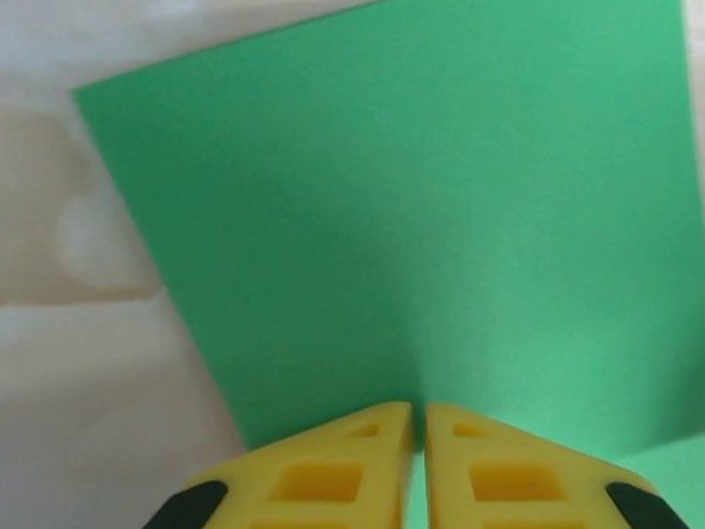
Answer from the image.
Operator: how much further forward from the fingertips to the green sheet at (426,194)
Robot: 0.7 centimeters
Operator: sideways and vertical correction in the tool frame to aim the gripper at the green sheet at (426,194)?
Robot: 0.1 centimeters right / 4.1 centimeters up
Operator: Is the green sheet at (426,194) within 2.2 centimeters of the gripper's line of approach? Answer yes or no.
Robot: no
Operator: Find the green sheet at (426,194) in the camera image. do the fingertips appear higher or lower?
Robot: lower
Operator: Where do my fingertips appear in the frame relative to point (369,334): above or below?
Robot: below
